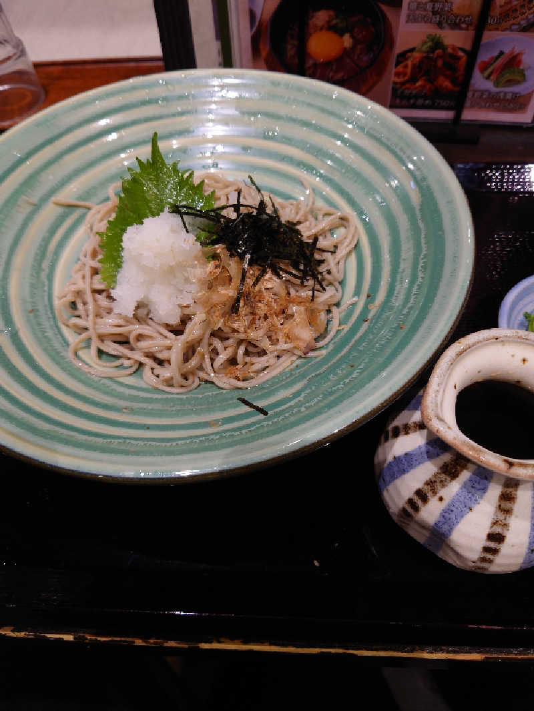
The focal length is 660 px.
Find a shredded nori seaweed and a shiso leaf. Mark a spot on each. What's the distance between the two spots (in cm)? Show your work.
Shredded nori seaweed: at (258, 241), depth: about 32.0 cm
Shiso leaf: at (147, 204), depth: about 33.9 cm
Difference across the image: about 6.2 cm
Depth difference = 33.9 - 32.0 = 1.9 cm
Total distance = sqrt(difference across the image^2 + depth difference^2) = sqrt(6.2^2 + 1.9^2) = 6.5 cm
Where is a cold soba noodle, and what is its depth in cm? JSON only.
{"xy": [210, 309], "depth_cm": 31.5}
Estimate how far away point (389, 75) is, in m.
0.461
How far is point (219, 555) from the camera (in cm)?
27.3
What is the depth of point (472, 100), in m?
0.465
